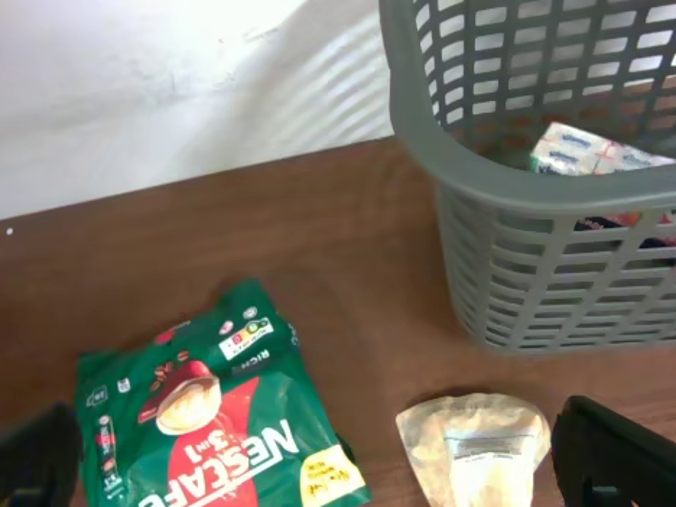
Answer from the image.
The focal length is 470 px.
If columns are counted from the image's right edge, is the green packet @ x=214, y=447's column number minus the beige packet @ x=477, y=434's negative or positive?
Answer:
positive
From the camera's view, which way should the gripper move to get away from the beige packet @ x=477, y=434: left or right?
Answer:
left
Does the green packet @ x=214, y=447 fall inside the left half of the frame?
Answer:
yes
